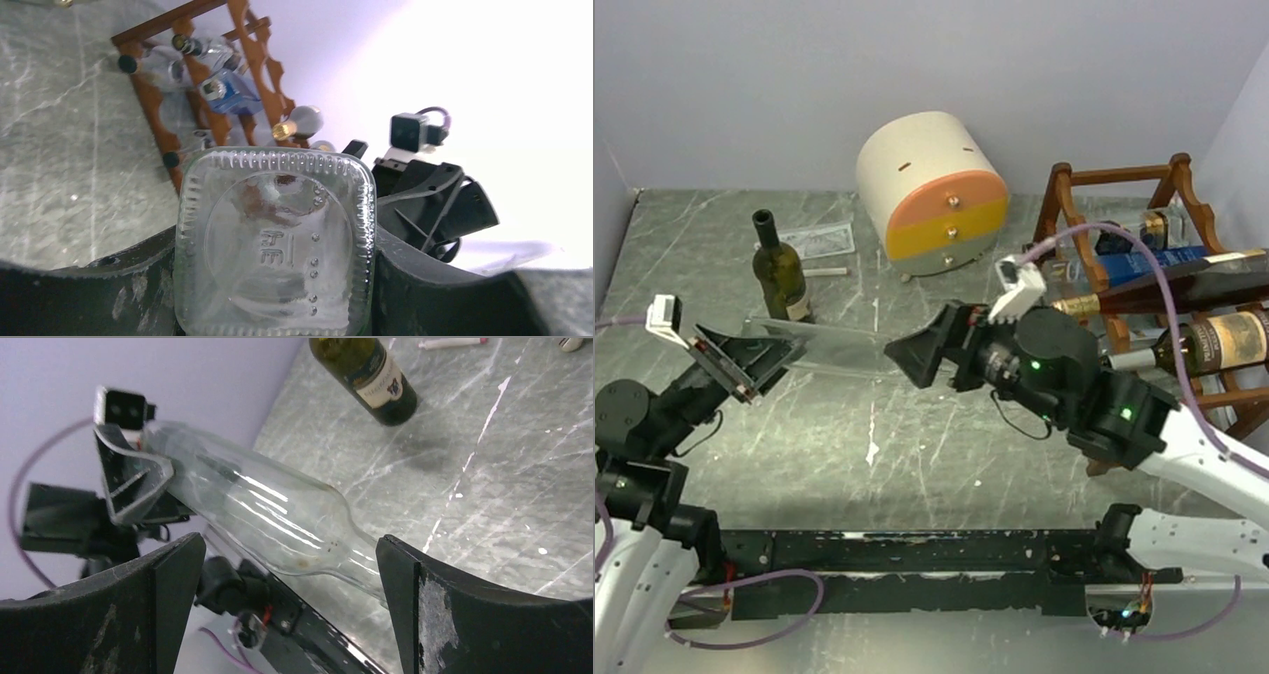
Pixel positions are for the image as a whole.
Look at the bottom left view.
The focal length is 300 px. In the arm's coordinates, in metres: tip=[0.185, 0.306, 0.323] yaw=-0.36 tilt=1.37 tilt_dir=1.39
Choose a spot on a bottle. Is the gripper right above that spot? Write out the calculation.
Bottle: at (259, 506)
Going straight down, the gripper lands at: (350, 563)
Gap right in the image: about -0.045 m
Gap up in the image: about 0.039 m
Image right, in the arm's axes = (cos(yaw), sin(yaw)) = (cos(-0.36), sin(-0.36)) = (0.936, -0.352)
Image up, in the arm's axes = (-sin(yaw), cos(yaw)) = (0.352, 0.936)
Move = gap right * image right + gap up * image up = -0.045 * (0.936, -0.352) + 0.039 * (0.352, 0.936) = (-0.028, 0.052) m
Target = tip + move = (0.185, 0.306) + (-0.028, 0.052) = (0.157, 0.358) m
Distance to move = sqrt((-0.028)^2 + 0.052^2) = 0.059 m
Lined up (within 0.02 m)? 0.059 >= 0.02, so no
